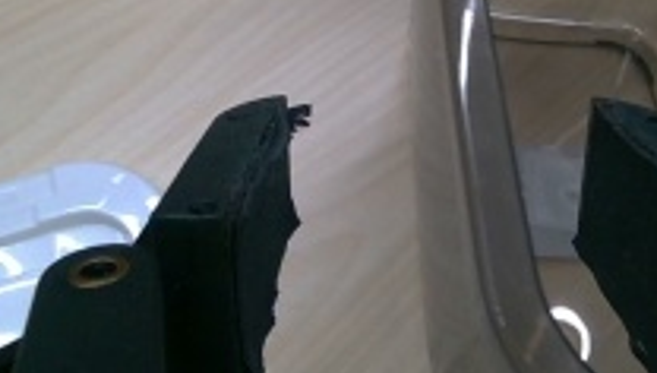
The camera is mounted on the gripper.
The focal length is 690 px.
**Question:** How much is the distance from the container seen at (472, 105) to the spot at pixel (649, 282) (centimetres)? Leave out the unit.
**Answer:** 7.1

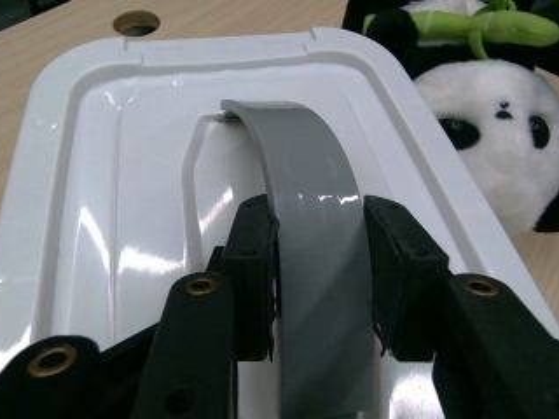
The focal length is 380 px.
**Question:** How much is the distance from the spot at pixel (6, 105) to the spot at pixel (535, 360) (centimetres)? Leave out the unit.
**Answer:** 40.7

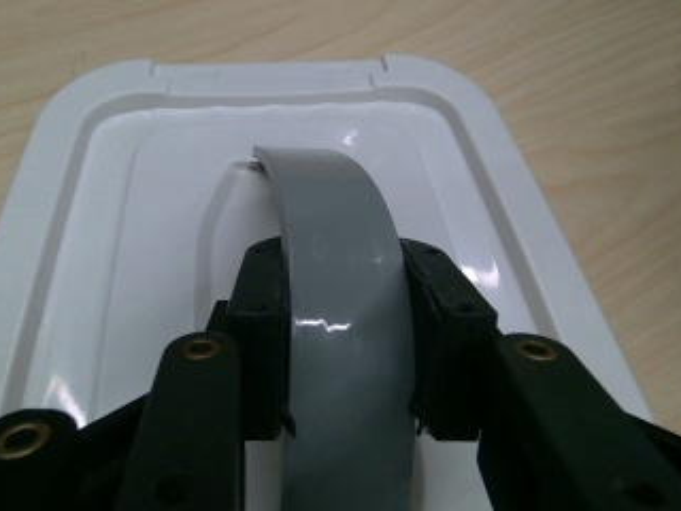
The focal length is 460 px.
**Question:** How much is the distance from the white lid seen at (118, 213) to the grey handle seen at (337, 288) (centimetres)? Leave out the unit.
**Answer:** 10.0

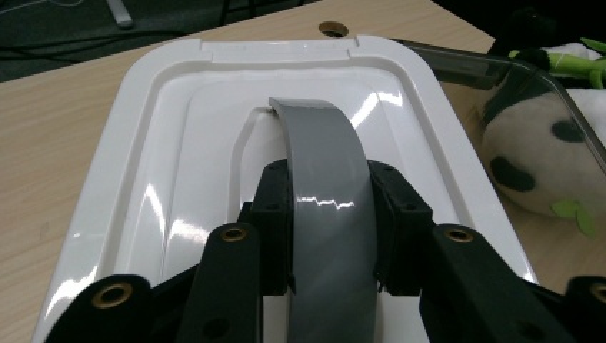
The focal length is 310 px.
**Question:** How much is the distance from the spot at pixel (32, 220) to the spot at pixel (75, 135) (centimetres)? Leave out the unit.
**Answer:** 9.9

